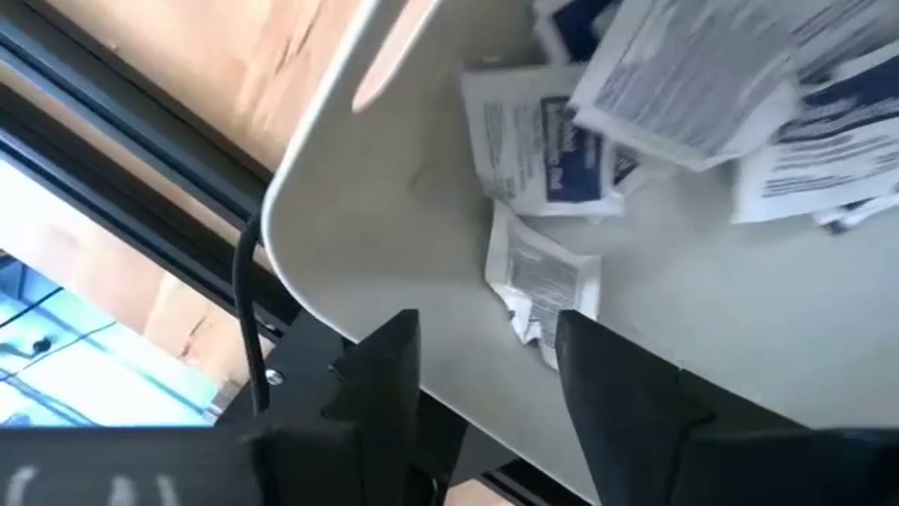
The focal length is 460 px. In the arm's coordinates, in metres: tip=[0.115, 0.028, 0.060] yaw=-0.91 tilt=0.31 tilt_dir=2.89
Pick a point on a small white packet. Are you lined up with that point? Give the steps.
Small white packet: at (544, 162)
Spot straight below the gripper: (523, 227)
Offset right in the picture: about 0.004 m
Offset up in the picture: about 0.021 m
Picture right, in the arm's axes = (cos(yaw), sin(yaw)) = (cos(-0.91), sin(-0.91)) = (0.614, -0.790)
Picture up, in the arm's axes = (-sin(yaw), cos(yaw)) = (0.790, 0.614)
Move = offset right * picture right + offset up * picture up = 0.004 * (0.614, -0.790) + 0.021 * (0.790, 0.614) = (0.019, 0.010) m
Target = tip + move = (0.115, 0.028) + (0.019, 0.010) = (0.134, 0.038) m
Length of the move = sqrt(0.019^2 + 0.010^2) = 0.021 m
Lined up (within 0.02 m)? 0.021 >= 0.02, so no
